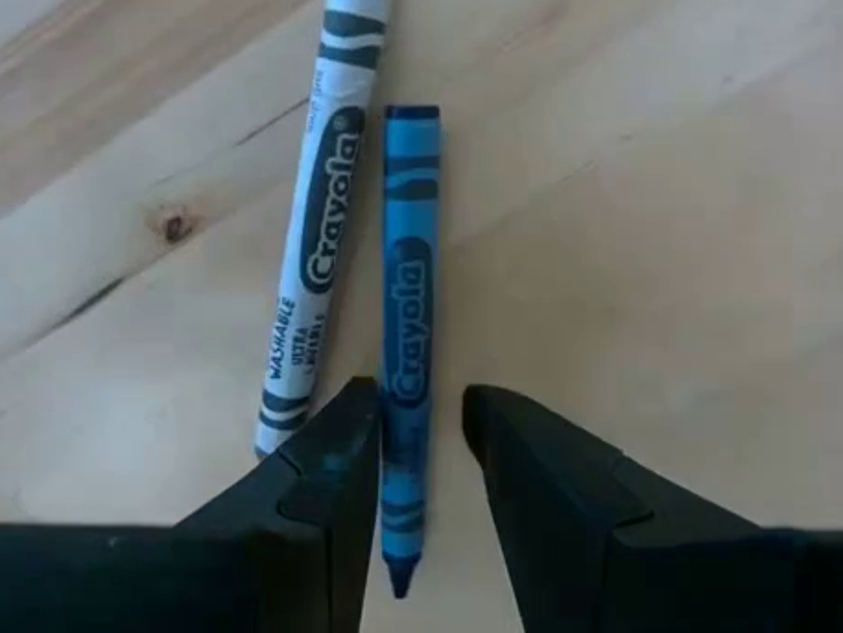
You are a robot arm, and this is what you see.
> How much should the end effector move right or left, up or down, and forward or back to get to the white-and-grey crayon at column 325, row 207?
Approximately 1.9 cm left, 3.9 cm up and 0.8 cm back.
> what move, relative to the hand itself, reaches the blue crayon at column 410, row 244
The move is 0.6 cm left, 3.3 cm up and 0.7 cm back.
